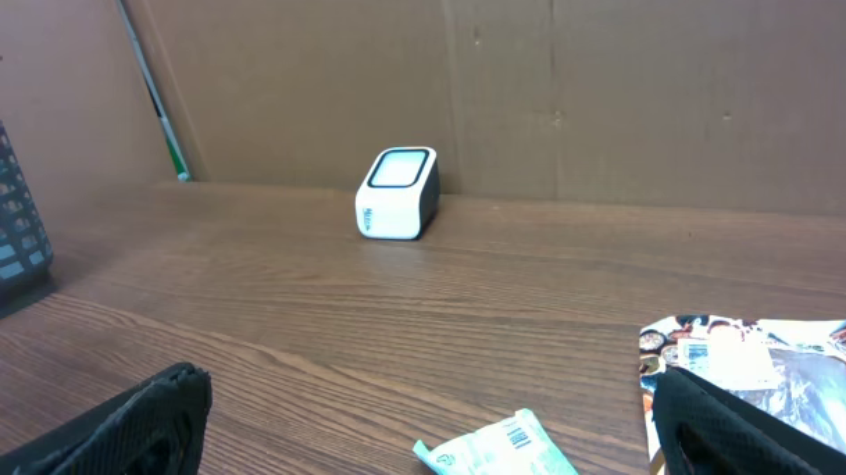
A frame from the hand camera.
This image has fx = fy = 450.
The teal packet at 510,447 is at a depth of ten inches.
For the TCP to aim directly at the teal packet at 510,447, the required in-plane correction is two inches right and six inches down.
